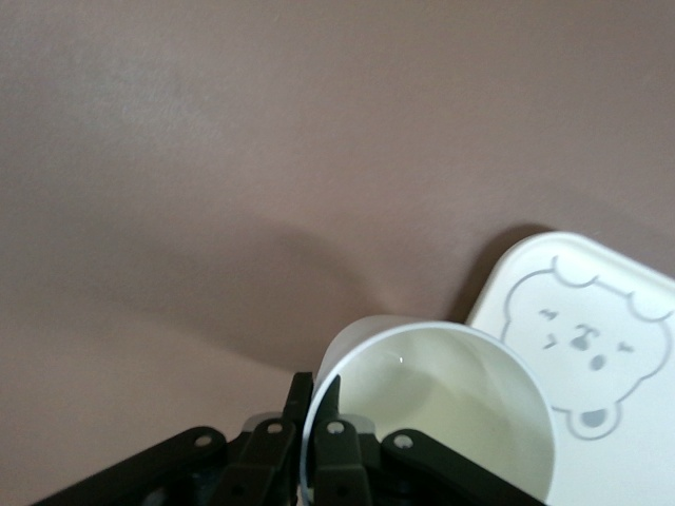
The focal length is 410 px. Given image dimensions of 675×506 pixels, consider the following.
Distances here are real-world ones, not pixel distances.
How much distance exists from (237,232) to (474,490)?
0.164 m

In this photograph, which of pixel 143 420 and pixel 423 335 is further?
pixel 143 420

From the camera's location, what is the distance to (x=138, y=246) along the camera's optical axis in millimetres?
217

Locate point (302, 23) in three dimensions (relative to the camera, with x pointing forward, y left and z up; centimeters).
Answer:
(20.0, 1.9, 11.5)

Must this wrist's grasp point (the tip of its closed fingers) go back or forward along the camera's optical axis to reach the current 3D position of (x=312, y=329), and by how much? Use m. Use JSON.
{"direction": "forward", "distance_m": 0.063}

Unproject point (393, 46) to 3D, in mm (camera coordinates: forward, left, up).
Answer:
(203, -27, 105)

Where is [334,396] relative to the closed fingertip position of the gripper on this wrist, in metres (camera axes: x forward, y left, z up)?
(-0.021, -0.008, 0.013)

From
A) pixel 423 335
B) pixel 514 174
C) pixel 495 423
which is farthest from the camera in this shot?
pixel 514 174

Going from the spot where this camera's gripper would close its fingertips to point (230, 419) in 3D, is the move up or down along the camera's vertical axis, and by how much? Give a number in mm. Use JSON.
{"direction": "down", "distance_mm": 31}

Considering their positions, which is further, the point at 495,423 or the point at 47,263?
the point at 47,263

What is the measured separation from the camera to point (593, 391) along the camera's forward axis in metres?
0.234

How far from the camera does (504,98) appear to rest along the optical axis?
0.684ft

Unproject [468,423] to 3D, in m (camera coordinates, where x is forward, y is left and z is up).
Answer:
(0.170, -0.053, -0.069)

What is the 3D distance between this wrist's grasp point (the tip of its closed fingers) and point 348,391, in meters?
0.035

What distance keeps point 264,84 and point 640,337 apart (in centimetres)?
24.7

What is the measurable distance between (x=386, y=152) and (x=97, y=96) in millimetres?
148

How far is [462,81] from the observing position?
20.7 centimetres

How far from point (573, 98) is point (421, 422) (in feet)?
0.593

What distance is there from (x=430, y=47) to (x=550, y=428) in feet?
0.583

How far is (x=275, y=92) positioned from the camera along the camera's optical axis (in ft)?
0.674

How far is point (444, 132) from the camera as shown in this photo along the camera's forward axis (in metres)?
0.211

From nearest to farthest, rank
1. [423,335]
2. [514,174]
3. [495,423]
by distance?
[495,423], [423,335], [514,174]

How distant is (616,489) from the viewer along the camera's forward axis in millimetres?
245

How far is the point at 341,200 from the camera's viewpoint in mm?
215

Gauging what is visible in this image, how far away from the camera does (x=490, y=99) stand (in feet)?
0.684

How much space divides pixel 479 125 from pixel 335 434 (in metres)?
0.168

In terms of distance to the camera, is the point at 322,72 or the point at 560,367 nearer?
the point at 322,72
